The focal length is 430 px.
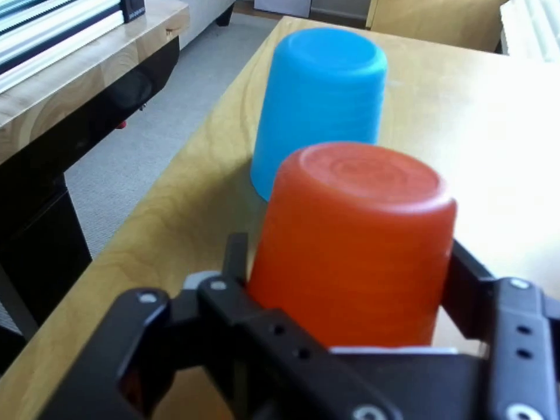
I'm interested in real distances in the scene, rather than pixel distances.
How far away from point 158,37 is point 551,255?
1.481ft

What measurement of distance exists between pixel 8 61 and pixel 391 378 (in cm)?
40.5

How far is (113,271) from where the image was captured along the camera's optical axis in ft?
0.682

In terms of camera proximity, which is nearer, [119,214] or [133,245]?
[133,245]

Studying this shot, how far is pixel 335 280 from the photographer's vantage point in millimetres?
125

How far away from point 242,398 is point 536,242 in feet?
0.695

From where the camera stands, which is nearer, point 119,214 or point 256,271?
point 256,271

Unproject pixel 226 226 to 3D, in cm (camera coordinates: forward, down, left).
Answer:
(23.5, 0.9, 3.0)

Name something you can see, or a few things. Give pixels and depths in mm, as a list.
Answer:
- red cup (353, 245): 121 mm

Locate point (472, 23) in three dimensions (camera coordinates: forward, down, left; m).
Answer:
(1.615, -0.685, -0.703)

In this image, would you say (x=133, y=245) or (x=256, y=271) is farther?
(x=133, y=245)

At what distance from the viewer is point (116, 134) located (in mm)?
1572

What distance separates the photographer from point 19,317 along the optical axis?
1.557 feet

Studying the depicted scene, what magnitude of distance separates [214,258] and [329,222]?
110 mm

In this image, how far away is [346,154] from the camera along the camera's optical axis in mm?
144

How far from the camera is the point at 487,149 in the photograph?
1.010ft

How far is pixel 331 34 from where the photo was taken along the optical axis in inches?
8.73

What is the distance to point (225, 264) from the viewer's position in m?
0.134
